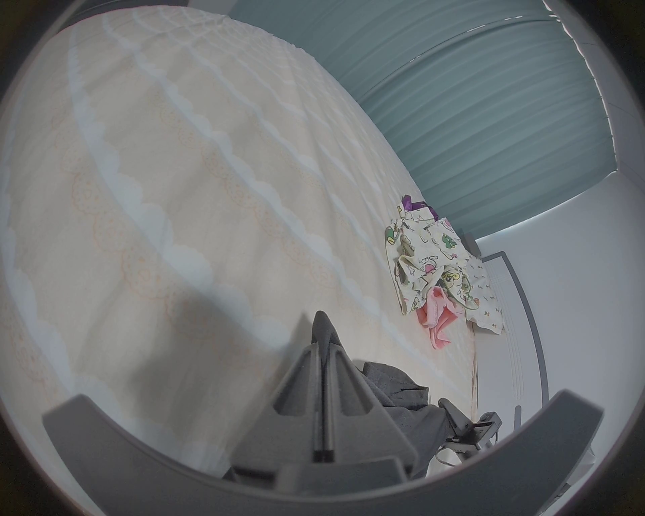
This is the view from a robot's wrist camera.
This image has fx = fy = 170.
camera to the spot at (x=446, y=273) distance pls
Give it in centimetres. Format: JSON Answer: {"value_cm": 28}
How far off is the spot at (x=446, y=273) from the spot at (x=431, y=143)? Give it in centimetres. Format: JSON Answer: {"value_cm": 135}
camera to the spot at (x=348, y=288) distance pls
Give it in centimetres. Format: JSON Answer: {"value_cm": 16}
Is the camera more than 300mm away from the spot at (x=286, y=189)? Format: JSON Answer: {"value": false}
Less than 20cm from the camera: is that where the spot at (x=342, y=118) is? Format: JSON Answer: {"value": false}
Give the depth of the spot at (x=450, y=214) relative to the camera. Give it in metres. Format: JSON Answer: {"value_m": 1.39}
